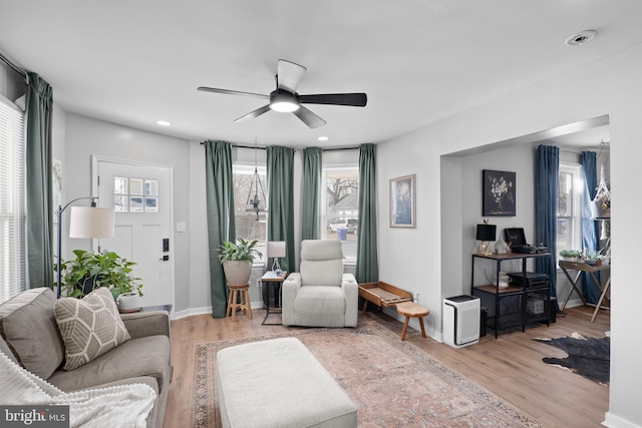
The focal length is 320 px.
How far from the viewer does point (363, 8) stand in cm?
165

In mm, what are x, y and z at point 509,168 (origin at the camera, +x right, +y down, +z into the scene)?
(2513, -603, 4281)

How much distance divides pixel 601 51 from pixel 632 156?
713 mm

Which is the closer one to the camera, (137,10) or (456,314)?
(137,10)

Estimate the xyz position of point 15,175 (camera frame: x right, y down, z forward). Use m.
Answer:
(-2.28, -0.29, 2.40)

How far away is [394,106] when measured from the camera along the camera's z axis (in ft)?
10.4

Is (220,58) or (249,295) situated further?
(249,295)

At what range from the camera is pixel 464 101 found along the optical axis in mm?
2994

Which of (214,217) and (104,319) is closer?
(104,319)

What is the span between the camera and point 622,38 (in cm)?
193

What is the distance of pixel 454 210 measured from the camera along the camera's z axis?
367 centimetres

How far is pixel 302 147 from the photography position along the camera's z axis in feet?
16.4

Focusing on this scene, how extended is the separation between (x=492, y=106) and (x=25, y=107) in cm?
387

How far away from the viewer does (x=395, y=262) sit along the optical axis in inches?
175

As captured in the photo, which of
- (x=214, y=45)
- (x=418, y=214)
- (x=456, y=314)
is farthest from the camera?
(x=418, y=214)

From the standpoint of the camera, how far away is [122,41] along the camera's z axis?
198 centimetres

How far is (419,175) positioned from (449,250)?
0.96 metres

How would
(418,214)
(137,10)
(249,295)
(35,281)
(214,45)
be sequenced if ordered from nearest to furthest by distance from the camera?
(137,10)
(214,45)
(35,281)
(418,214)
(249,295)

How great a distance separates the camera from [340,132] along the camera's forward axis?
4.16m

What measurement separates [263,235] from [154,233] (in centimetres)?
154

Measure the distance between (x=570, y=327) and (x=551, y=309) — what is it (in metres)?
0.27

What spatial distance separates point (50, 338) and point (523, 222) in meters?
5.07

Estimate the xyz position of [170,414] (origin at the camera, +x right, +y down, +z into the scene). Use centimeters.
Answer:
(-108, 143, 229)
